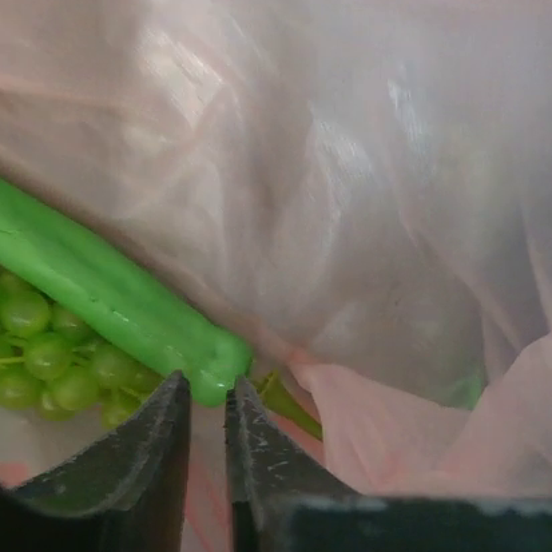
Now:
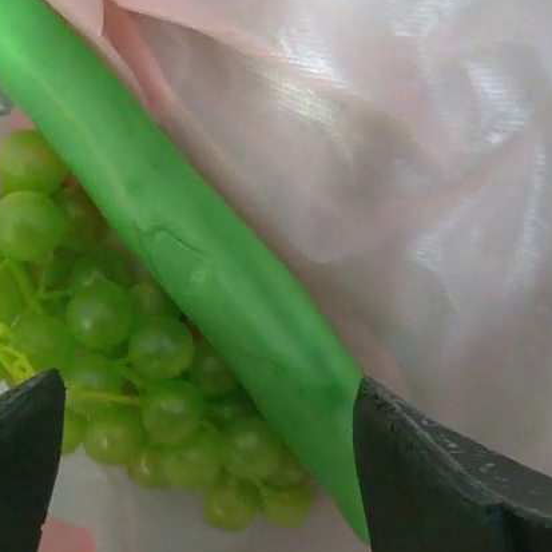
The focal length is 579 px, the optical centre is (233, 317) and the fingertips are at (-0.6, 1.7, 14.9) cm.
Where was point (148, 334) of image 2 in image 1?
[12, 306]
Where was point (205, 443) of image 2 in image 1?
[79, 371]
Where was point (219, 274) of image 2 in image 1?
[33, 246]
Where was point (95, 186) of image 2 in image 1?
out of view
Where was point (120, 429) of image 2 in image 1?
[18, 381]
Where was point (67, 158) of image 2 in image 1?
out of view
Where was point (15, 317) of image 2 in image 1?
out of view
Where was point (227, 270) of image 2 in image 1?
[38, 242]
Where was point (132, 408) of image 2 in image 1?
[21, 363]
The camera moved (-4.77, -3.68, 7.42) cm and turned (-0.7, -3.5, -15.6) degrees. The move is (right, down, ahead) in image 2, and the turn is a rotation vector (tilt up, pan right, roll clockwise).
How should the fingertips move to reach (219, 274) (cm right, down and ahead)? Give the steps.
Same point in image 1: (33, 246)
Lens distortion: small
With the camera's turn undone = (33, 246) rotated by (0.7, 3.5, 15.6) degrees = (98, 195)
Parallax in x = 98 - 219 = -121 px
Pixels from centre = 98 - 233 = -135 px
Depth = (focal length · move right - pixels from centre · move ahead) / parallax = (579 · (-4.77) - (-135) · 7.42) / (-121) = (-2761.83 - (-1001.7)) / (-121) = -1760.13 / (-121) = 14.5 cm
Right of the camera = (x - centre x) · depth / focal length = (219 - 233) · 14.5 / 579 = -0.4 cm
Down from the camera = (y - centre y) · depth / focal length = (274 - 317) · 14.5 / 579 = -1.1 cm
Offset = (right, down, depth) - fingertips = (-0.4, -1.1, 14.5) - (-0.6, 1.7, 14.9) = (0.2, -2.8, -0.4) cm
Between the fingers? no
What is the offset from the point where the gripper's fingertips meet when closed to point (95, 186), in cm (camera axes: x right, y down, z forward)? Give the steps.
Same point in image 1: out of view, so can't triangulate
Depth ≈ 14.4 cm
Right of the camera = (x - centre x) · depth / focal length = (95 - 233) · 14.4 / 579 = -3.4 cm
Down from the camera = (y - centre y) · depth / focal length = (186 - 317) · 14.4 / 579 = -3.3 cm
Offset = (right, down, depth) - fingertips = (-3.4, -3.3, 14.4) - (-0.6, 1.7, 14.9) = (-2.8, -5.0, -0.5) cm
Between the fingers? no
